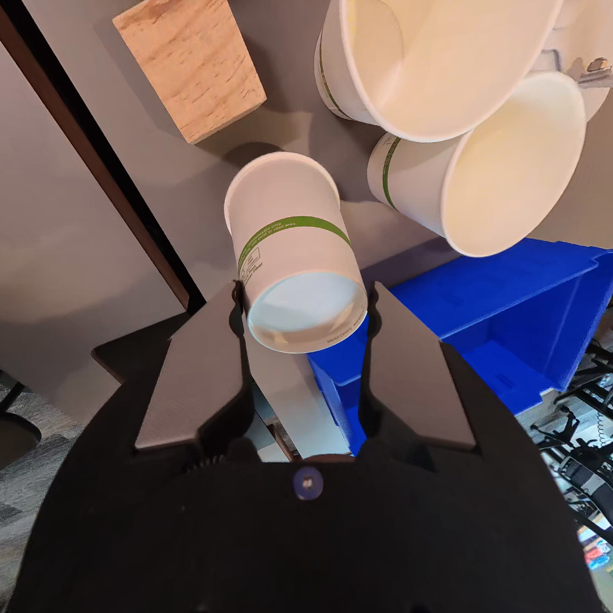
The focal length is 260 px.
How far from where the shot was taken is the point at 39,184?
169mm

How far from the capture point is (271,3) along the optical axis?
15.8cm

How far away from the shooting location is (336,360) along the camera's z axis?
22.6 centimetres

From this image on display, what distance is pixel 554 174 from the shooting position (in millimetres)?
155

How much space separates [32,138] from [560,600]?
281 millimetres

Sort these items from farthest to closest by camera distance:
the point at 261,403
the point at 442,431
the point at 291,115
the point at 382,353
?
the point at 261,403, the point at 291,115, the point at 382,353, the point at 442,431

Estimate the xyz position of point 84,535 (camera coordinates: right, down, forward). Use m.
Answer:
(-0.040, 0.041, 0.046)

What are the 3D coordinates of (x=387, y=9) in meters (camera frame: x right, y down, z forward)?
(0.052, -0.193, 0.167)

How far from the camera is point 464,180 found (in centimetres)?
19.7

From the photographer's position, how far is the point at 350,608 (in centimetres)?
3.6

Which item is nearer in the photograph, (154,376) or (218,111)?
(154,376)

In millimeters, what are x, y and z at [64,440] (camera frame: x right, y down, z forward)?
(-1145, 636, 1218)

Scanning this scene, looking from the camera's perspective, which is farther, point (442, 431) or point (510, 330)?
point (510, 330)

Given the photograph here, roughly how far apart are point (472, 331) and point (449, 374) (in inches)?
14.62

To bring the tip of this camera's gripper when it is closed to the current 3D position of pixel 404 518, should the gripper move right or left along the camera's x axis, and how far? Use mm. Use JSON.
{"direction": "right", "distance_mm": 18}

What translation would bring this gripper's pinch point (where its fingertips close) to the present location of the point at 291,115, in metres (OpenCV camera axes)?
(-0.011, -0.126, 0.038)

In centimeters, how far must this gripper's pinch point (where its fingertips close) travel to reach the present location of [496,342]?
39.9

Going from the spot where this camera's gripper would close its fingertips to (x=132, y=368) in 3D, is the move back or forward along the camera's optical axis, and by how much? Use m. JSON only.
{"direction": "forward", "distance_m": 0.105}

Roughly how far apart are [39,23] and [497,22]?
231mm

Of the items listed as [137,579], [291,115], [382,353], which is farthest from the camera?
[291,115]

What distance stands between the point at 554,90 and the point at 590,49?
0.628 feet

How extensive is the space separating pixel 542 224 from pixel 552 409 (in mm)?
3691

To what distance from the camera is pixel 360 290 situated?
0.121 m

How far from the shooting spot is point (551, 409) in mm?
2815

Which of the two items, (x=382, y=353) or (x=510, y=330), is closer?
(x=382, y=353)

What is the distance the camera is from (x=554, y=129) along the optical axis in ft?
0.473

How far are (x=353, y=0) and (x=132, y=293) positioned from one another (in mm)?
262
